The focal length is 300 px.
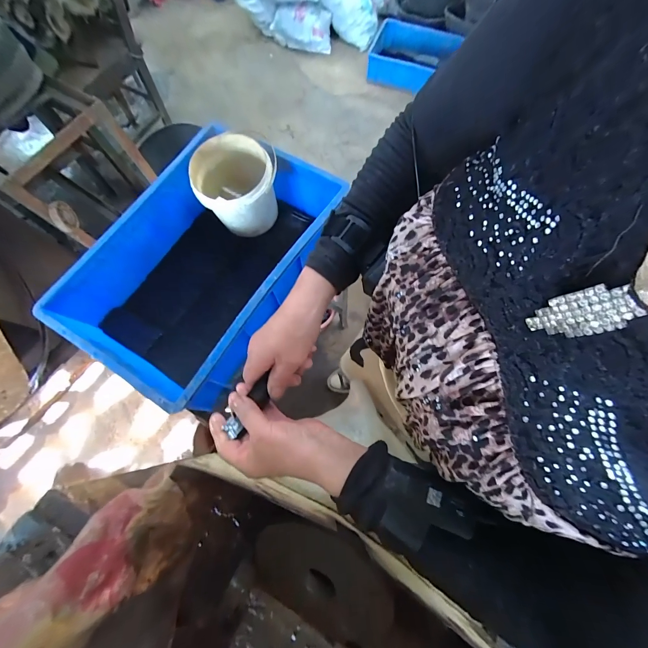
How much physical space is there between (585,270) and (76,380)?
160.6 cm

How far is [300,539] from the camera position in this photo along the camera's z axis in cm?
40.4

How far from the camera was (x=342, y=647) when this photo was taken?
412 millimetres

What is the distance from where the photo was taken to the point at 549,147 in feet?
0.51

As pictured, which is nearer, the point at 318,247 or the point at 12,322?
the point at 318,247

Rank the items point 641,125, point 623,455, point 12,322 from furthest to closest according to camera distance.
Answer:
point 12,322
point 623,455
point 641,125

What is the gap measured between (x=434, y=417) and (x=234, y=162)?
62.9 centimetres

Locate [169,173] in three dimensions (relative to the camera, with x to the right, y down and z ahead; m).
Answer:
(-0.306, -0.299, 0.594)

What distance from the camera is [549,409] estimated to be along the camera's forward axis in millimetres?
161

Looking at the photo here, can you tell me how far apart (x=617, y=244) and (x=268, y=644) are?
1.832ft

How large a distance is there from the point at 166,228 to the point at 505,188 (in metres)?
0.67

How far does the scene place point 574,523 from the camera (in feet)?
0.55

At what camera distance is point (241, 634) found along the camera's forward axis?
14.78 inches

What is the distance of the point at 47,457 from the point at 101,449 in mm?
182

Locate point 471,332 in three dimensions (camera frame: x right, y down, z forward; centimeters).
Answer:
(9.0, 0.5, 18.4)

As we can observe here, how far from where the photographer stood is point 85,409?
3.944 ft

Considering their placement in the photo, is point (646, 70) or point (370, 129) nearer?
point (646, 70)

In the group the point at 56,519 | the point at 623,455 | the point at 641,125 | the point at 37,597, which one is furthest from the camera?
the point at 56,519

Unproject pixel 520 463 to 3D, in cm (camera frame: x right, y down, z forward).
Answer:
(11.1, 7.9, 16.9)

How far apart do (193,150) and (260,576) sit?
2.478ft

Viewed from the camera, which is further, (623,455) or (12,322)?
(12,322)

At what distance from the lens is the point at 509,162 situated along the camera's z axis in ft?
0.56

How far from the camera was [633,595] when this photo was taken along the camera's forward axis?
164 millimetres
